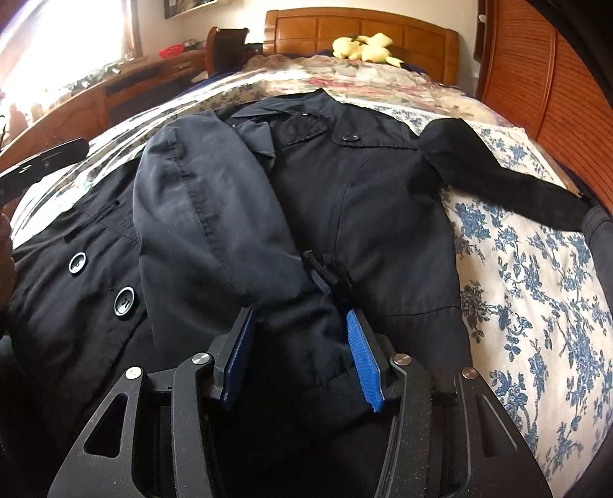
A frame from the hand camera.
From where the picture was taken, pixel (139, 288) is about 136 mm away.
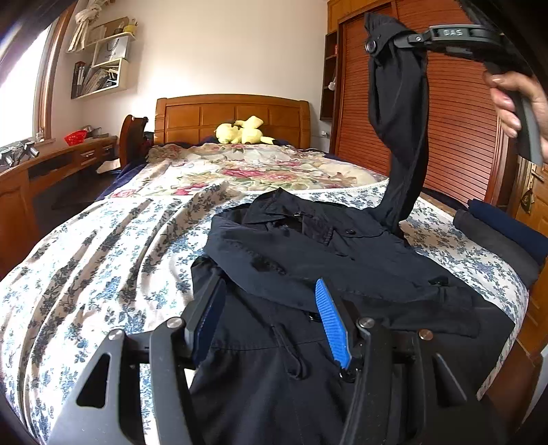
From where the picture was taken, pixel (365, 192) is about 794 mm away.
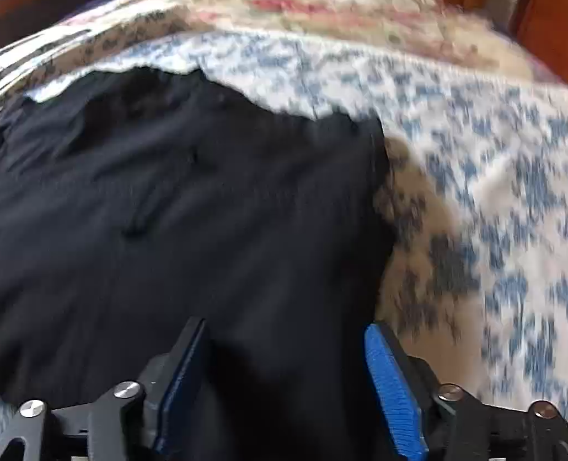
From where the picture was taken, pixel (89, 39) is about 438 mm away.
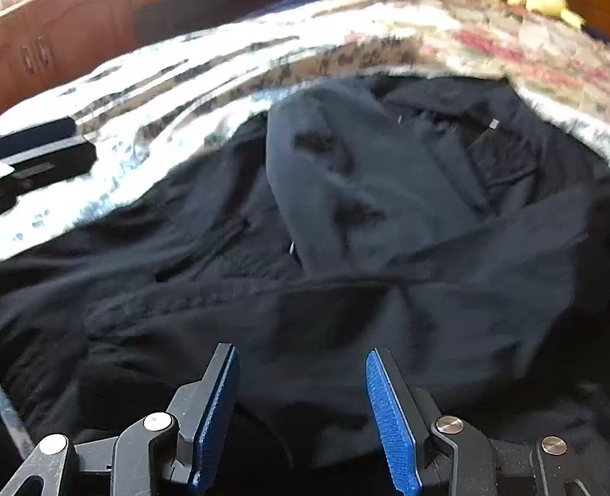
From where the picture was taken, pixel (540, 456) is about 59 mm away.
